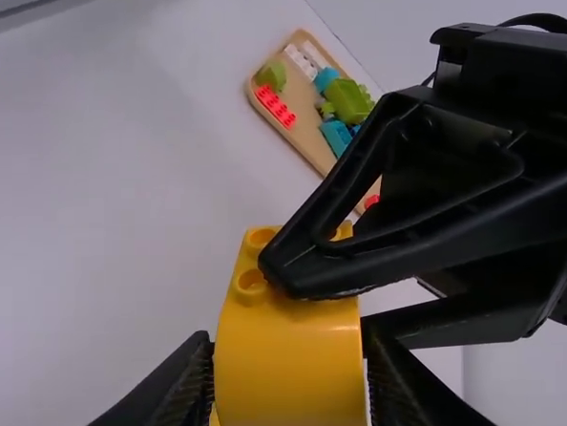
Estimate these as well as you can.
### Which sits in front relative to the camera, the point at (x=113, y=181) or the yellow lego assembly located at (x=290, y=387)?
yellow lego assembly located at (x=290, y=387)

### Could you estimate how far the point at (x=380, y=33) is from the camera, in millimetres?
715

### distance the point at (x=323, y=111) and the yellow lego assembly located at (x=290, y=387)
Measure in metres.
0.524

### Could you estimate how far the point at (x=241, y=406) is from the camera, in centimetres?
7.8

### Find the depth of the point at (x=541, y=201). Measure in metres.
0.081

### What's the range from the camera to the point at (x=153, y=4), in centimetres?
43.3

